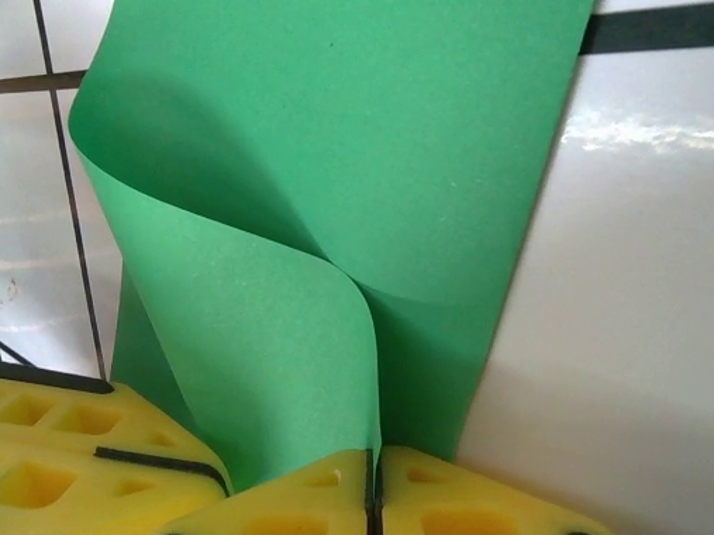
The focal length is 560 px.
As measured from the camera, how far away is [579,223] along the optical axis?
65 millimetres

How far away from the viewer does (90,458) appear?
0.094 metres

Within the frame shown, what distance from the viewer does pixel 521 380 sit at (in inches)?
2.94

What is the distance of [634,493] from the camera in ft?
0.223

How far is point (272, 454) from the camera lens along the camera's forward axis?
10.8cm

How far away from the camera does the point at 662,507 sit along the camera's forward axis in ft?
0.217

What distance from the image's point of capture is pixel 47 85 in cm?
14.5

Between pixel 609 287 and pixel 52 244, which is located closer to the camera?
pixel 609 287

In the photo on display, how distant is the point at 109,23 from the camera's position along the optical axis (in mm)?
111

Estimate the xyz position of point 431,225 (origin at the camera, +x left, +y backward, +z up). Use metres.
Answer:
(-0.010, -0.076, 0.006)

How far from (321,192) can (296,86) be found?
16mm

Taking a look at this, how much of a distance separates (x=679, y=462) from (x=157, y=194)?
0.096 m

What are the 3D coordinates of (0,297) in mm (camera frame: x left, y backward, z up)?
(138, -215, -12)

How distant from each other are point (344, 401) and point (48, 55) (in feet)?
0.387

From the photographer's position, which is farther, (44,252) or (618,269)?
(44,252)

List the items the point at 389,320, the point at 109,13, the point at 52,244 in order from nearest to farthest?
the point at 389,320
the point at 109,13
the point at 52,244

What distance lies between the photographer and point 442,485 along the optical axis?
0.245 feet

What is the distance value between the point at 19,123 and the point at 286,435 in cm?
12.8

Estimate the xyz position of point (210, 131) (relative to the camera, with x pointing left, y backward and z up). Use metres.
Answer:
(0.026, -0.099, 0.024)

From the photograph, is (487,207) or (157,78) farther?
(157,78)

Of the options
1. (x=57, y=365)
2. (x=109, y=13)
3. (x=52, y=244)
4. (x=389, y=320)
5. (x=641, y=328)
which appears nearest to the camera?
(x=641, y=328)

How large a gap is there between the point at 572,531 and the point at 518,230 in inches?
1.41
